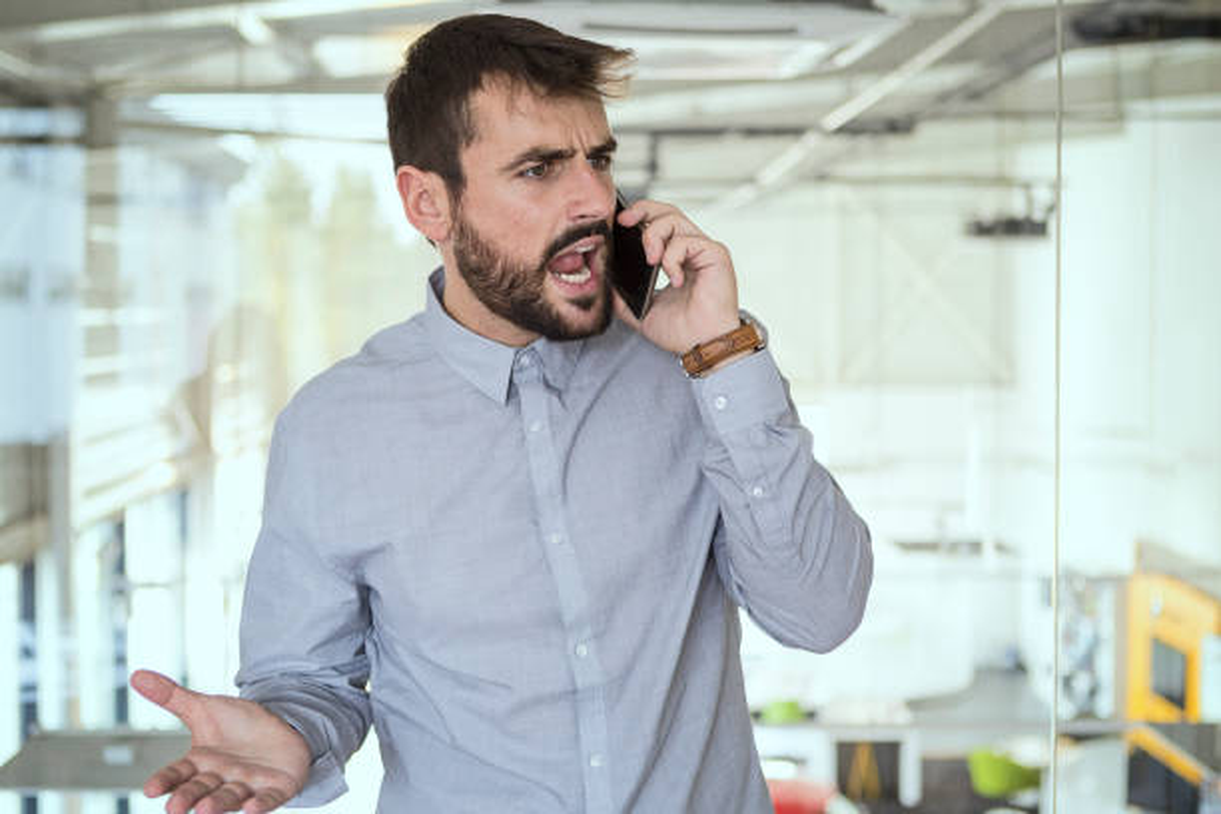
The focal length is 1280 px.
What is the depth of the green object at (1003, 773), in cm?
360.7
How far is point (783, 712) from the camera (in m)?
3.46
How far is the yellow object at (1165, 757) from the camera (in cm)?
351.2
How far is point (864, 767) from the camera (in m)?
3.52
